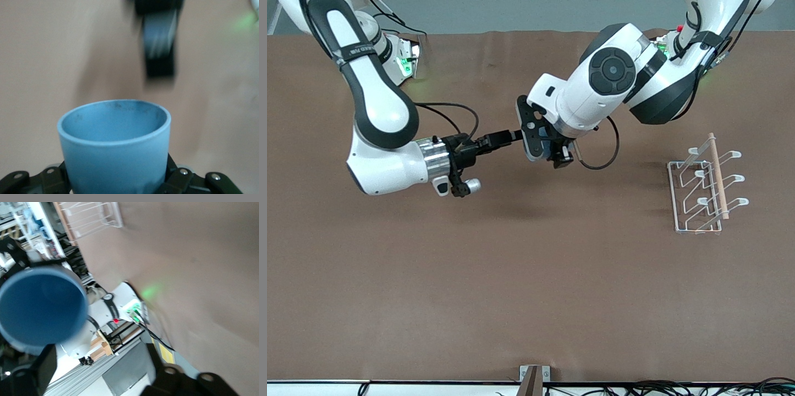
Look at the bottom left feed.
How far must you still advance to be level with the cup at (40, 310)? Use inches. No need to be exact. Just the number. 2
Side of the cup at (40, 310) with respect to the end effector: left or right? left
